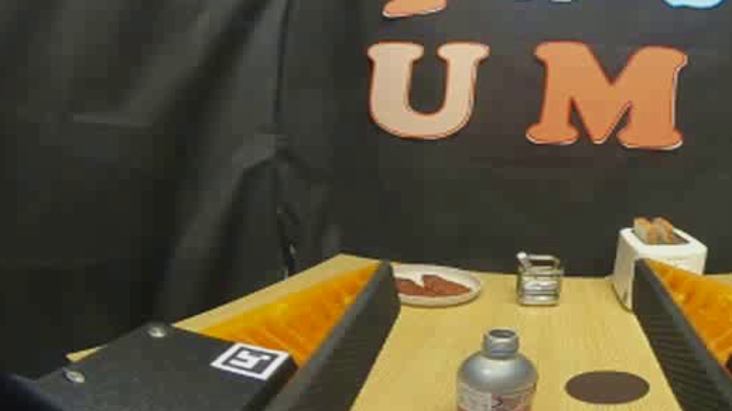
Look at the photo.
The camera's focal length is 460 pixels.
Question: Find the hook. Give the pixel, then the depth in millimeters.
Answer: I'd need a view that shows the hook, and this one doesn't.

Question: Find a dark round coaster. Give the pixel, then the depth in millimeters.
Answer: <606, 389>, 501mm

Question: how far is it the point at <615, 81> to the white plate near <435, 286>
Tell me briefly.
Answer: 632mm or so.

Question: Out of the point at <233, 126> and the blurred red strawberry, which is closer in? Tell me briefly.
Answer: No blurred red strawberry in view, so I can't say.

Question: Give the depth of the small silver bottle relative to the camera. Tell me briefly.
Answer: I'd estimate 384mm.

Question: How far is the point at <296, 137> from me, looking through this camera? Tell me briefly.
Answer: Around 1198mm.

